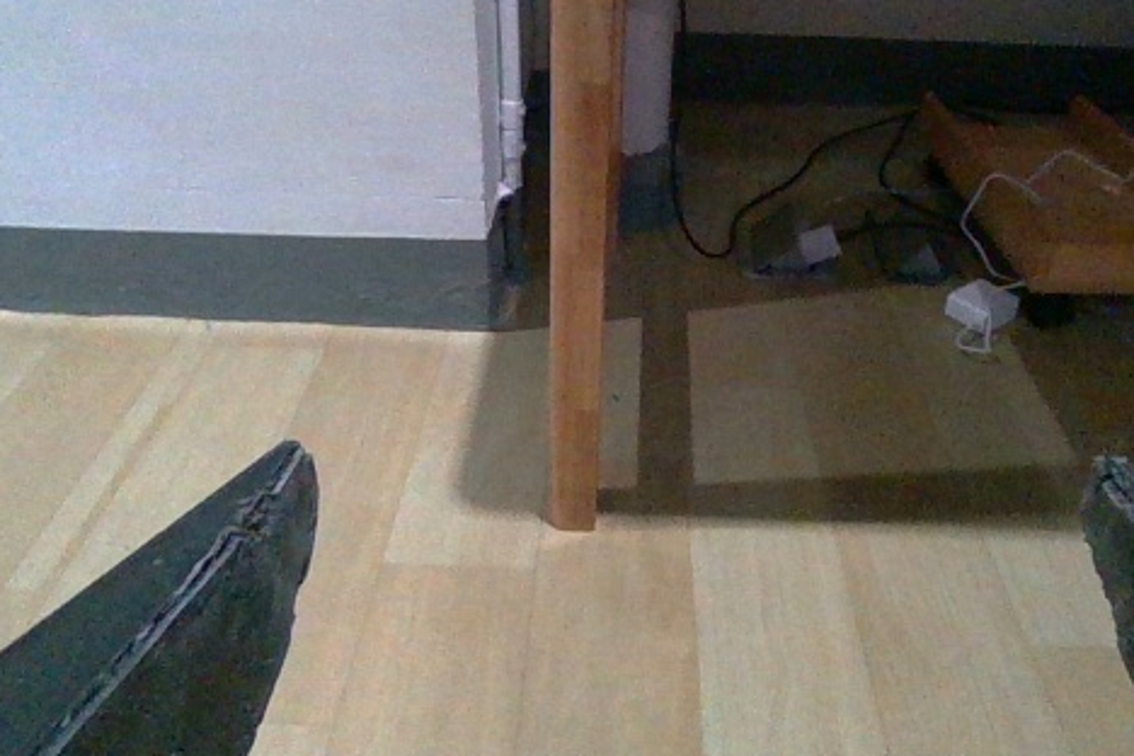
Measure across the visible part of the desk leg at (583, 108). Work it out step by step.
Real size ≈ 4.4 cm
Edge pixels: (551, 108), (619, 109)
Size in pixels = √((619 − 551)² + (109 − 108)²) = 68 px
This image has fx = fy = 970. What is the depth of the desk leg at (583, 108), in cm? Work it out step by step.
Depth = focal length × real size / size in pixels = 970 × 4.4 / 68 = 62.8 cm
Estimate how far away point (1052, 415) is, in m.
0.918
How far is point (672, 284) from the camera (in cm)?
110.0
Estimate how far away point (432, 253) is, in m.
1.026
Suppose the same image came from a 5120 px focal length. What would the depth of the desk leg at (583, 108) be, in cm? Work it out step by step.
Depth = focal length × real size / size in pixels = 5120 × 4.4 / 68 = 331.3 cm
